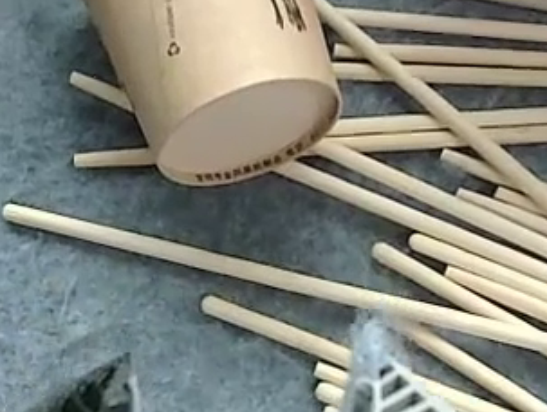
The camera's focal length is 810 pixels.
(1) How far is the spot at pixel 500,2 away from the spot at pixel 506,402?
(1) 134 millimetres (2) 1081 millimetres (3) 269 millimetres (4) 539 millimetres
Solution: (1) 134 millimetres
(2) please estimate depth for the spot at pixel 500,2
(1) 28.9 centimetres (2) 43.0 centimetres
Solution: (1) 28.9 centimetres
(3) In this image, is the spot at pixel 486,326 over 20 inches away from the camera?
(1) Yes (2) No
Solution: (2) No
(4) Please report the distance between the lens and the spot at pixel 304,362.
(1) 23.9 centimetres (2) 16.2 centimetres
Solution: (1) 23.9 centimetres
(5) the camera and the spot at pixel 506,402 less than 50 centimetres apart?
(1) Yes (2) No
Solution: (1) Yes
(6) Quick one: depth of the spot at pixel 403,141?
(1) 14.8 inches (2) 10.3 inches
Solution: (2) 10.3 inches
